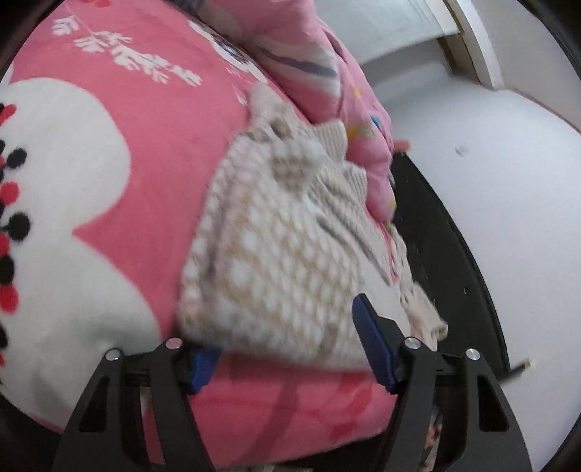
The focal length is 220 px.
what is distance of the spot at pixel (357, 310) to the camera
Reply in plain English. Answer: It's roughly 4.4 inches from the lens.
what is distance of the spot at pixel (362, 226) to the camera
Reply in plain English. Answer: It's roughly 12.9 inches from the lens.
what is distance of the spot at pixel (458, 172) to the camera
Reply in plain English. Answer: It's roughly 44.3 inches from the lens.
what is distance of the spot at pixel (134, 113) to the camera
Reply in plain English. Answer: It's roughly 3.7 inches from the lens.
